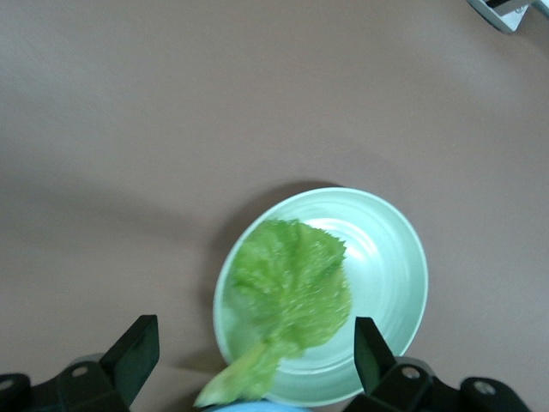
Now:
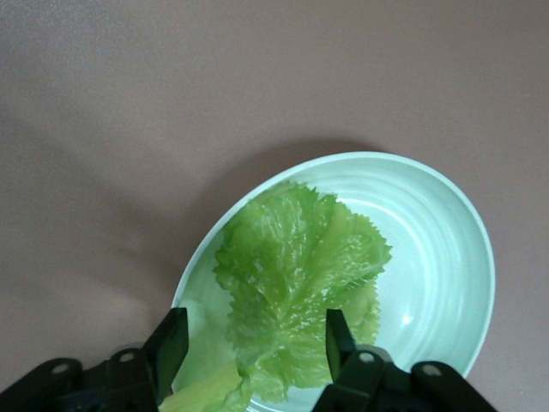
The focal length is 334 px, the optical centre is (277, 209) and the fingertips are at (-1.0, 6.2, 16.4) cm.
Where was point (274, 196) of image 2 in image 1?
[256, 234]
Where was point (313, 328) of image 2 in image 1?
[306, 306]
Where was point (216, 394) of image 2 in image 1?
[254, 357]
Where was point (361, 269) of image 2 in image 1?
[326, 261]
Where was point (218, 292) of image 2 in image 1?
[239, 298]
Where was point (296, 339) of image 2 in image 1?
[297, 316]
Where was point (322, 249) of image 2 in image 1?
[298, 255]
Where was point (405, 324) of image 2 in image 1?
[371, 288]
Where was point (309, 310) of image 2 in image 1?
[300, 295]
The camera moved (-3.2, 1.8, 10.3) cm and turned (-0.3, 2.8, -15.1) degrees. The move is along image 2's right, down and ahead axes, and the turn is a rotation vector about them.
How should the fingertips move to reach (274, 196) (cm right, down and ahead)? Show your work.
In image 1: (256, 234)
Lens distortion: small
Without the rotation = (256, 234) rotated by (0.3, -2.8, 15.1) degrees = (234, 224)
Disparity in x = 234 - 274 = -40 px
Pixels from centre = 234 - 277 = -43 px
Depth = (focal length * move right - pixels from centre * move ahead) / disparity = (334 * (-3.2) - (-43) * 10.3) / (-40) = (-1068.8 - (-442.9)) / (-40) = -625.9 / (-40) = 15.6 cm
Right of the camera = (x - centre x) * depth / focal length = (274 - 277) * 15.6 / 334 = -0.1 cm
Down from the camera = (y - centre y) * depth / focal length = (196 - 209) * 15.6 / 334 = -0.6 cm
Offset = (right, down, depth) - fingertips = (-0.1, -0.6, 15.6) - (-1.0, 6.2, 16.4) = (0.9, -6.8, -0.8) cm
Is that point where the fingertips would close? no
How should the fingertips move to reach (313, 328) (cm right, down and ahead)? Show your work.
In image 1: (306, 306)
Lens distortion: small
Without the rotation = (306, 306) rotated by (0.3, -2.8, 15.1) degrees = (264, 306)
Disparity in x = 264 - 313 = -49 px
Pixels from centre = 264 - 277 = -13 px
Depth = (focal length * move right - pixels from centre * move ahead) / disparity = (334 * (-3.2) - (-13) * 10.3) / (-49) = (-1068.8 - (-133.9)) / (-49) = -934.9 / (-49) = 19.1 cm
Right of the camera = (x - centre x) * depth / focal length = (313 - 277) * 19.1 / 334 = 2.1 cm
Down from the camera = (y - centre y) * depth / focal length = (328 - 209) * 19.1 / 334 = 6.8 cm
Offset = (right, down, depth) - fingertips = (2.1, 6.8, 19.1) - (-1.0, 6.2, 16.4) = (3.1, 0.6, 2.7) cm
Is that point where the fingertips would close? no
